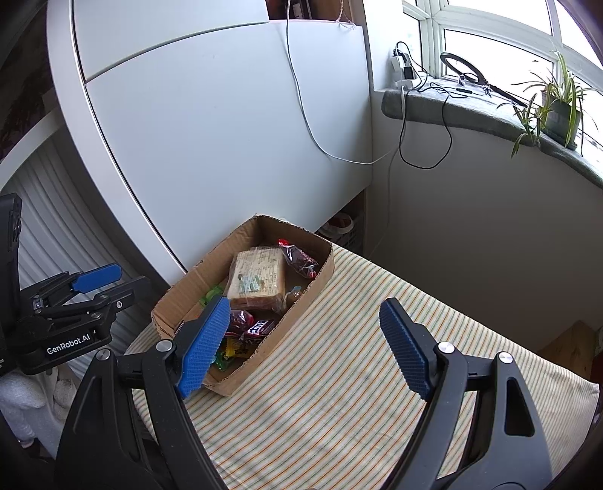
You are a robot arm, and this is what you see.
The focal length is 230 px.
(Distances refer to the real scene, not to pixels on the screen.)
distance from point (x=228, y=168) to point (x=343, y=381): 35.9 cm
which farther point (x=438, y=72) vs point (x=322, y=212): point (x=438, y=72)
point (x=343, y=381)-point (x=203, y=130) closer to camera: point (x=343, y=381)
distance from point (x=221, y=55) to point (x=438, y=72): 112.3 cm
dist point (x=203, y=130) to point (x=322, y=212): 39.1 cm
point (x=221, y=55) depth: 24.3 cm
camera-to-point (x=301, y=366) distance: 26.8 cm
